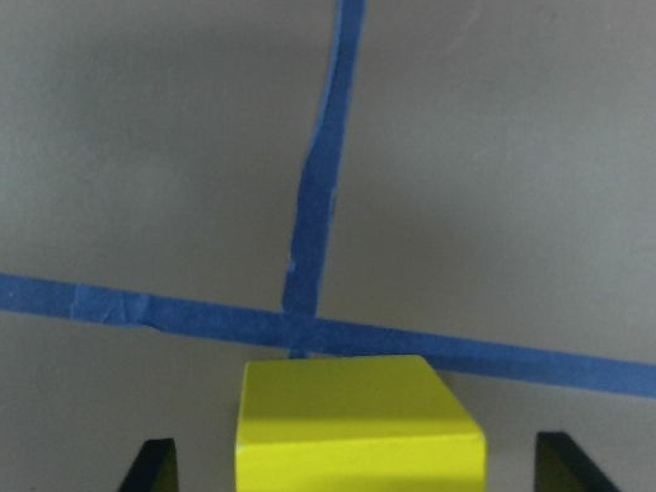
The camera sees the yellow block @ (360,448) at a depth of 0.114 metres.
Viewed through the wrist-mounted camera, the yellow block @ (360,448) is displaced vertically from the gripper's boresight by 0.022 metres up.
